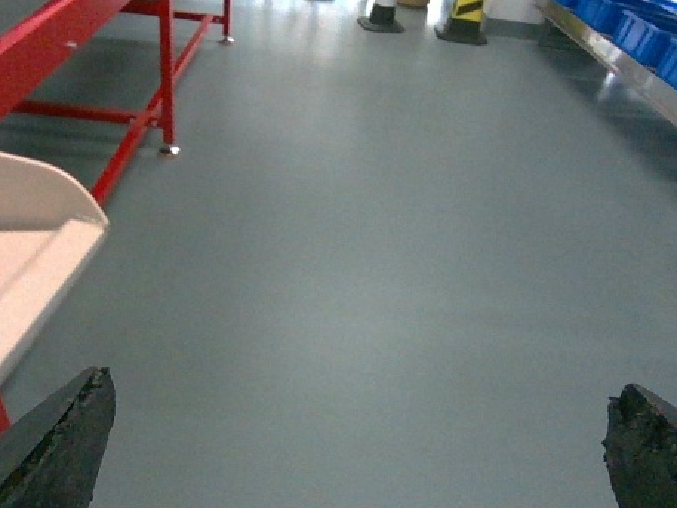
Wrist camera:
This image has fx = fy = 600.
Checking point <0, 443> against point <169, 128>, the one with less depth is point <0, 443>.
The distance from the camera to point <22, 305> is 0.248 metres.
Point <166, 107> lies at roughly 2.255 metres from the camera.
